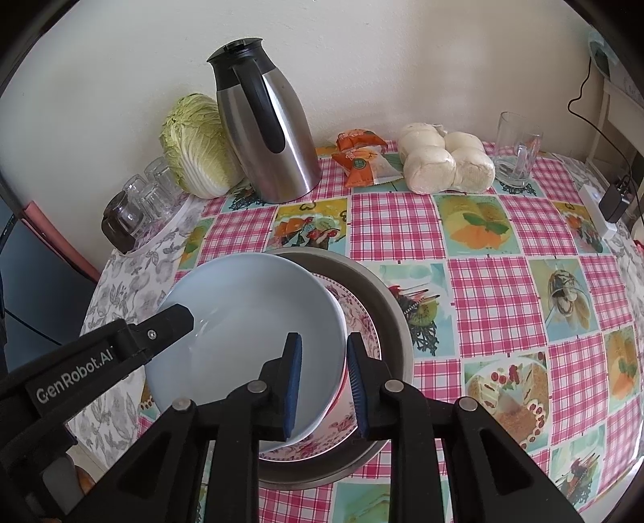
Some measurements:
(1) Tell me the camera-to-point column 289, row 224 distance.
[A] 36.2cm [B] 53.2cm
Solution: [A]
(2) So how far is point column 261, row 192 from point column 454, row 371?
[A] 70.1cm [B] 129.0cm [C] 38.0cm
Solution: [C]
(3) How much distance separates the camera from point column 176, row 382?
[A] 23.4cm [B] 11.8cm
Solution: [B]
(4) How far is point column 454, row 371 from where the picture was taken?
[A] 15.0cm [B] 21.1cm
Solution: [B]
